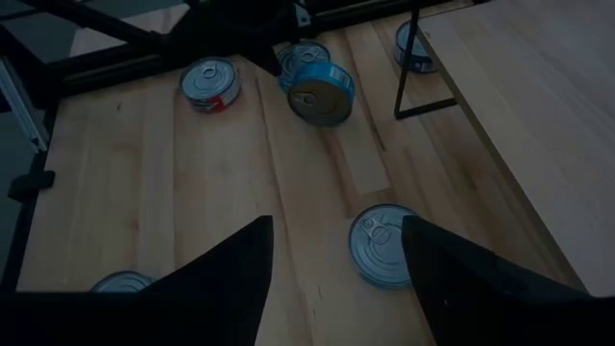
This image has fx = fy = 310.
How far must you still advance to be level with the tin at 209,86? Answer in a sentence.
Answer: In the pointing direction, the distance still to close between the jaws and the tin at 209,86 is 14.8 inches.
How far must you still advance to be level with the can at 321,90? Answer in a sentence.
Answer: In the pointing direction, the distance still to close between the jaws and the can at 321,90 is 11.4 inches.
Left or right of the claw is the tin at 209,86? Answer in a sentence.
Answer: With respect to the fingers, the tin at 209,86 is located on the left.
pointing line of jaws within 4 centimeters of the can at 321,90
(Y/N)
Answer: Y
